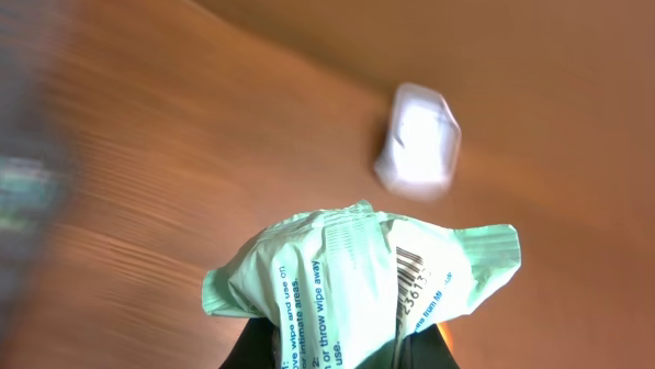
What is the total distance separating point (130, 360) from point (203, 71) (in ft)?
1.301

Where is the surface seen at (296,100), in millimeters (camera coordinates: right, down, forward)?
(-50, -135, 577)

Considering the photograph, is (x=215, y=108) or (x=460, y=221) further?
(x=460, y=221)

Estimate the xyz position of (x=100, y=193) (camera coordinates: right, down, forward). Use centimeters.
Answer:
(-27.9, 1.1, 43.1)

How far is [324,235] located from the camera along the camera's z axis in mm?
79

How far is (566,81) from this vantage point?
51.0cm

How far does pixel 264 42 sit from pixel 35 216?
408mm

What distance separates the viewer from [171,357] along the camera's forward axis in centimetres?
39.9

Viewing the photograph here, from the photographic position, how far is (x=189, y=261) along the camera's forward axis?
1.440ft

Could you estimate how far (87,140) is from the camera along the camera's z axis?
0.447 meters

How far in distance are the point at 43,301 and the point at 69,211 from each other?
10.2cm

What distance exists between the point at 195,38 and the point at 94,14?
0.461 ft

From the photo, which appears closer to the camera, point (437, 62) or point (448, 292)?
point (448, 292)

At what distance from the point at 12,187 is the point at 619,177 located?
0.921 metres

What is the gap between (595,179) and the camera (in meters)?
0.667

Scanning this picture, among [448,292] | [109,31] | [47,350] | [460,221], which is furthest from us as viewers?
[460,221]

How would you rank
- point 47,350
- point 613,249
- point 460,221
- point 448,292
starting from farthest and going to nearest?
1. point 613,249
2. point 460,221
3. point 47,350
4. point 448,292

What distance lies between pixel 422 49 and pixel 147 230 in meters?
0.462

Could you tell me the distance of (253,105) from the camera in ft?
1.793

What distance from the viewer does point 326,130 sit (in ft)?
1.890

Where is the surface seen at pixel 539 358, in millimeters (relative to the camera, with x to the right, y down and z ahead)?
(337, 277, 563)

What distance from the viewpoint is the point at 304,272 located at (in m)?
0.074
